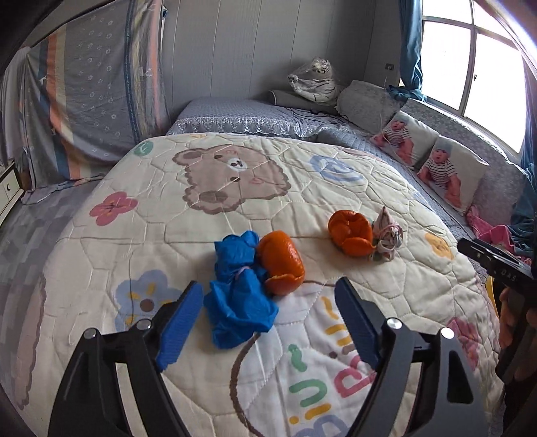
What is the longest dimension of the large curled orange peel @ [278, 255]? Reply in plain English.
The longest measurement of the large curled orange peel @ [278, 255] is around 6.3 centimeters.
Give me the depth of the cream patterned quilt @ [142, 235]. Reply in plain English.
Measured from the camera, the cream patterned quilt is 21.6 centimeters away.
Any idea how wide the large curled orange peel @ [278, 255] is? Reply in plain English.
The large curled orange peel @ [278, 255] measures 3.5 centimeters across.
